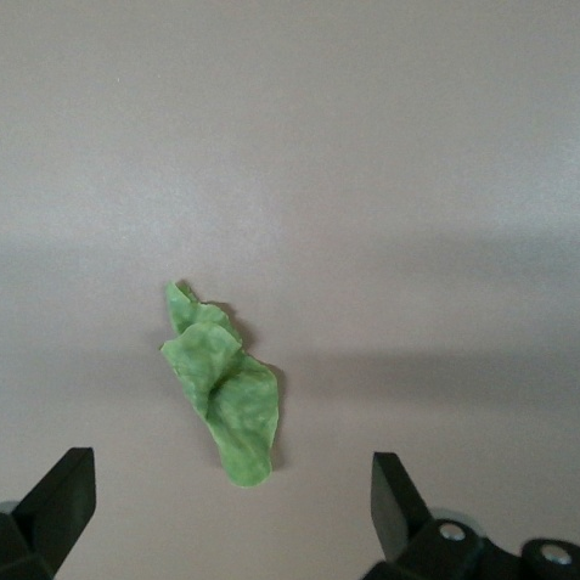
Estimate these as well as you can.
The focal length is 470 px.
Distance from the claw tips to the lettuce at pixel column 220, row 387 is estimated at 0.155 metres.
